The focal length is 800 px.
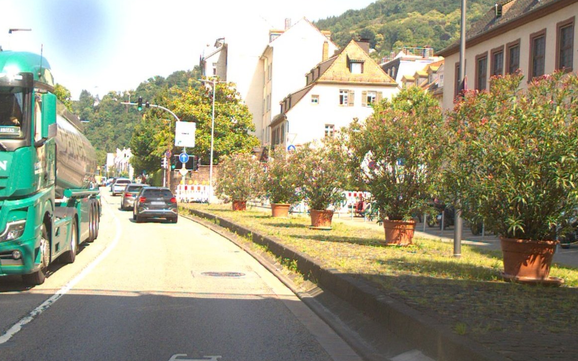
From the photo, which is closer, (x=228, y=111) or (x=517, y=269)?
(x=517, y=269)

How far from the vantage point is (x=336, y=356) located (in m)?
7.65

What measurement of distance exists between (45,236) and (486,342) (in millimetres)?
8453

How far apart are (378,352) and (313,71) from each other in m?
71.4

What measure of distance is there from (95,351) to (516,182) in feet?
22.3

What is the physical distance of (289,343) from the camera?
8.27 meters

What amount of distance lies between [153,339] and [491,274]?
5.83 m

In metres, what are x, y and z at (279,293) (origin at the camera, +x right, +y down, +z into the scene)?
(-0.14, 1.67, 12.46)

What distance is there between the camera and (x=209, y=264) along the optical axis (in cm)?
1705

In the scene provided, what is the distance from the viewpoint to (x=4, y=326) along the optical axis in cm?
898

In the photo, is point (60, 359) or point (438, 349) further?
point (60, 359)

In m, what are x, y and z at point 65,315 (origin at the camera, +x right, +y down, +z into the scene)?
(-2.80, 1.61, 9.80)

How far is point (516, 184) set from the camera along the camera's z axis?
11.0 meters

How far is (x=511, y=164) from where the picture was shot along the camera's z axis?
37.6 ft

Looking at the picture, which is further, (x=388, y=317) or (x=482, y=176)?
(x=482, y=176)

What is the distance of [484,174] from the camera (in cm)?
1228

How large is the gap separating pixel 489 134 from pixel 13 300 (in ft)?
23.2

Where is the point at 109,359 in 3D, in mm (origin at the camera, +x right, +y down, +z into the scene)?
(-1673, 1593, 7345)

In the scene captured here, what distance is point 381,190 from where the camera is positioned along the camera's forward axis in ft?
60.5

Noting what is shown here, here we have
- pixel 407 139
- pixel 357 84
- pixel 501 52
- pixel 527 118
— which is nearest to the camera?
pixel 527 118

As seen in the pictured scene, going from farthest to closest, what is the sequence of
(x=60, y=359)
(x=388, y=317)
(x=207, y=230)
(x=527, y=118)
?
(x=207, y=230) > (x=527, y=118) > (x=388, y=317) > (x=60, y=359)

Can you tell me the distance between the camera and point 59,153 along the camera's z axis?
14.2 meters

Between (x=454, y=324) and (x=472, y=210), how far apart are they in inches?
209
